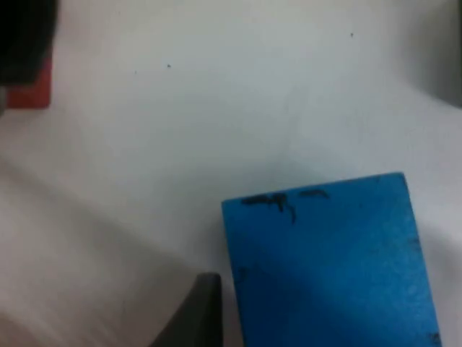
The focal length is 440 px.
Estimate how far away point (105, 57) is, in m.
0.174
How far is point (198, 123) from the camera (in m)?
0.169
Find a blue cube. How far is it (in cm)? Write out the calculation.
Position in the image: (329, 259)
Edge pixels: (234, 288), (423, 258)
Span in pixels = √((423 − 234)² + (288 − 258)²) = 191 px
True span ≈ 4.8 cm
Distance from the camera = focal length × true span / span in pixels = 440 × 4.8 / 191 = 11.1 cm
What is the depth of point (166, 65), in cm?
17.2
